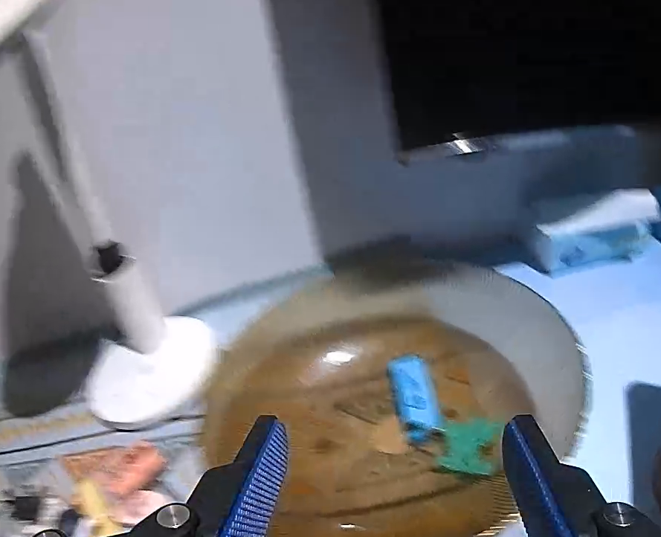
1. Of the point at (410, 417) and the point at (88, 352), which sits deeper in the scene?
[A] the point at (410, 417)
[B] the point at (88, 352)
B
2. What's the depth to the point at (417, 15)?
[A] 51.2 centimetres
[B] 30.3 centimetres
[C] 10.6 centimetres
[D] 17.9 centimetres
B
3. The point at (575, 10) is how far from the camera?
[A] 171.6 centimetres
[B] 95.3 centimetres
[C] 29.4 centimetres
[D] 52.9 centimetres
C
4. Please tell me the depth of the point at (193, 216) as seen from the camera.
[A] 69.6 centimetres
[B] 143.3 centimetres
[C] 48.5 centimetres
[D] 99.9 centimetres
C
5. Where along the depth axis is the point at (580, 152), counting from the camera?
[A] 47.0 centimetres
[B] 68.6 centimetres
A
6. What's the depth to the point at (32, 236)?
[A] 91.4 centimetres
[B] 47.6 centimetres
B
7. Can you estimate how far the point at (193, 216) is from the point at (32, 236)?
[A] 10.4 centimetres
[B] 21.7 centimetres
B
